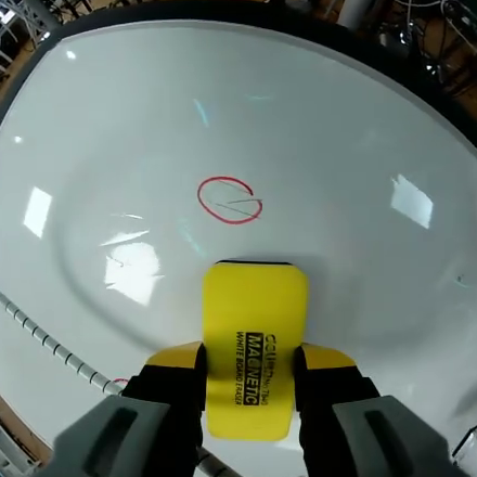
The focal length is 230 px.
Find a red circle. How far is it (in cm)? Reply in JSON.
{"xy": [229, 198], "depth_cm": 12.9}
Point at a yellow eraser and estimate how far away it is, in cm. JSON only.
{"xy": [254, 350], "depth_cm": 10.7}
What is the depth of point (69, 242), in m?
0.13
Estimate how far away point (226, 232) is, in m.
0.13
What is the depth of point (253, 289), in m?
0.11
